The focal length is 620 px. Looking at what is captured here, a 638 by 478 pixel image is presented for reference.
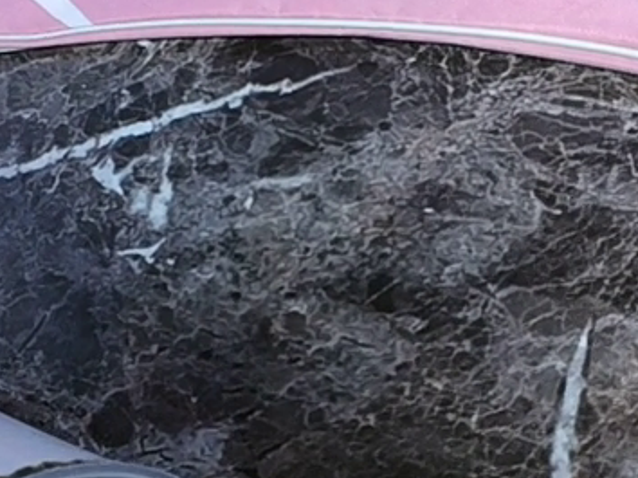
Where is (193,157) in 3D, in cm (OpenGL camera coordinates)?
(-3.8, 2.5, -18.4)

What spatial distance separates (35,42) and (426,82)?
177mm

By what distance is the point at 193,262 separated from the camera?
17.0 cm

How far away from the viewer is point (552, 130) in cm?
14.2

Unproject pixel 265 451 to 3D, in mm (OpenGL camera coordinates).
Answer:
(-12, -51, -141)

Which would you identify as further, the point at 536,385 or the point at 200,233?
the point at 200,233

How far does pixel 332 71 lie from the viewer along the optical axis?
175 millimetres

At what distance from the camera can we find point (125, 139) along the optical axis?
200mm

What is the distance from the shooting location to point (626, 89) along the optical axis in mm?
138

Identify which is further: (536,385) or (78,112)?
(78,112)

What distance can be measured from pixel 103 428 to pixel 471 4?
154 mm

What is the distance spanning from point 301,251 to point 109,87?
111 mm

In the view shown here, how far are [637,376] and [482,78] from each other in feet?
0.27

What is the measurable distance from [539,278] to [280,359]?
0.06 m

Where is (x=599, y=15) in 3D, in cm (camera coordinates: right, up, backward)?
(7.0, 5.6, -13.7)

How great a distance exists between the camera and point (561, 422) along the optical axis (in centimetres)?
11.8

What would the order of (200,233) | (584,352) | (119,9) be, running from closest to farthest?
(584,352) < (200,233) < (119,9)

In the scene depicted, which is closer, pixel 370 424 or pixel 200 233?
pixel 370 424

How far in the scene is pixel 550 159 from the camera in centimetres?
13.9

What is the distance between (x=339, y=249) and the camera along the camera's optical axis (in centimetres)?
15.3

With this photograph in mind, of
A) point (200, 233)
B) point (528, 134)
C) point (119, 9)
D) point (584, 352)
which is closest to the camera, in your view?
point (584, 352)

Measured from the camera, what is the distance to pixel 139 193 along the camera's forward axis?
0.19 meters

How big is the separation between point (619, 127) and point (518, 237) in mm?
37
